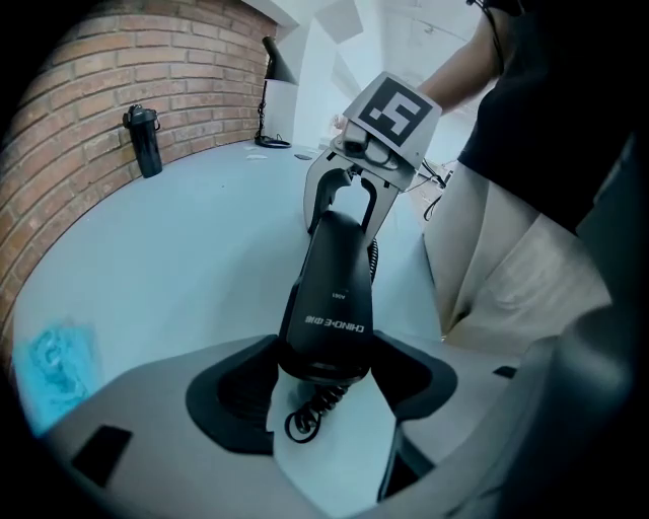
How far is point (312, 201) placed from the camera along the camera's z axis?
7.55 inches

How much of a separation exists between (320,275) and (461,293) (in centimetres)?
19.9

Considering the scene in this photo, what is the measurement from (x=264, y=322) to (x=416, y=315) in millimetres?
161

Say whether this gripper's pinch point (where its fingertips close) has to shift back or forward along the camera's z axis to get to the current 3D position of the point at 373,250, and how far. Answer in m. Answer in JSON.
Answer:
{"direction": "forward", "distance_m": 0.080}

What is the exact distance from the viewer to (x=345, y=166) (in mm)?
168

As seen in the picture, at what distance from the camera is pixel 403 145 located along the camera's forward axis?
4.52 inches

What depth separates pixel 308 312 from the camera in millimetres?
97

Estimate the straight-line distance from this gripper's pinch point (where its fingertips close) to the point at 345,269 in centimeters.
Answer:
4.6

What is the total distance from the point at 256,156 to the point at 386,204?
1.552 ft

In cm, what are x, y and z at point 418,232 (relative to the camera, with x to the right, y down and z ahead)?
(19.6, -5.1, 28.6)

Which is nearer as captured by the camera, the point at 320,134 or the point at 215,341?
the point at 215,341

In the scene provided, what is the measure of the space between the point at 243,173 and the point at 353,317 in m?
0.395

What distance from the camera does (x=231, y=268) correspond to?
0.153m

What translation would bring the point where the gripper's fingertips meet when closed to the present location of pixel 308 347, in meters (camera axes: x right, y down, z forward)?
(-0.017, 0.000, -0.027)

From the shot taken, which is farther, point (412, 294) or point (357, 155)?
point (412, 294)

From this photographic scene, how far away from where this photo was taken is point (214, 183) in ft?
0.889

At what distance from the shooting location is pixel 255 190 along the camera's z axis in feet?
0.900

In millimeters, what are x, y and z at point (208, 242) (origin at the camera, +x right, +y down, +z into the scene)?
(-147, -18, 169)

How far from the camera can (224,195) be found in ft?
0.811

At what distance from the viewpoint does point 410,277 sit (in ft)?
0.640

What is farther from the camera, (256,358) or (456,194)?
(456,194)

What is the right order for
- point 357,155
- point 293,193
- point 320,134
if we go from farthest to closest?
point 320,134, point 293,193, point 357,155

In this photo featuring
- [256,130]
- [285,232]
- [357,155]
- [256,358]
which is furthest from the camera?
[256,130]

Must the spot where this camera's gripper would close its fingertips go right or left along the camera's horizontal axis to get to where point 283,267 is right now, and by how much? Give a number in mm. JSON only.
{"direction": "left", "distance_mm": 53}

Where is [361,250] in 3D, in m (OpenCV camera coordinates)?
(0.034, -0.006, 0.135)

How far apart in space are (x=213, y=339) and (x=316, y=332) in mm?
91

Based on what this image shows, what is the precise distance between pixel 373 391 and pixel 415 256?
8.01 inches
